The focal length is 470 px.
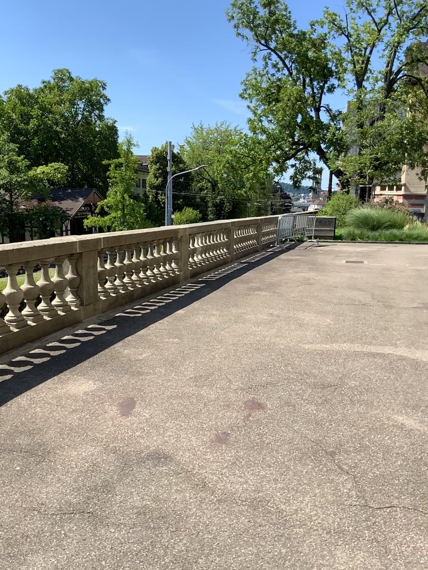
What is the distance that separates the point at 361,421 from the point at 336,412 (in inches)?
7.8

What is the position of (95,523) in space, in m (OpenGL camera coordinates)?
(-0.56, -1.17, -2.27)

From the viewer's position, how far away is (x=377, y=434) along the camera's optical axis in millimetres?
3100

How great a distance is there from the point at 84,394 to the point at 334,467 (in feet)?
6.74

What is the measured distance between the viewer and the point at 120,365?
14.9 ft

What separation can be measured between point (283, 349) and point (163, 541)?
117 inches

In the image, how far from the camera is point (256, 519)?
2271 mm

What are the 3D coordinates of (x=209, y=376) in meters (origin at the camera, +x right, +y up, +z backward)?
(-0.03, -0.87, -4.21)

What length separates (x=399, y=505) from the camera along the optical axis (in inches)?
93.2

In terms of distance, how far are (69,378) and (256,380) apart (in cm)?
164

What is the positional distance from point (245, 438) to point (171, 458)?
20.1 inches

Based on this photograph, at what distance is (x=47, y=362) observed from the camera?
15.0 ft

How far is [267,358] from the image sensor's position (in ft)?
15.3

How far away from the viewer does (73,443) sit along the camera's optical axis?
303cm

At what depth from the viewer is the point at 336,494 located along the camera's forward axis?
2.45 metres

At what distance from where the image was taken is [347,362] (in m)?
4.43

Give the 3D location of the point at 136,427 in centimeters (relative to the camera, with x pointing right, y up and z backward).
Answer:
(-52, -101, -321)

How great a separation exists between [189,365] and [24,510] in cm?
230
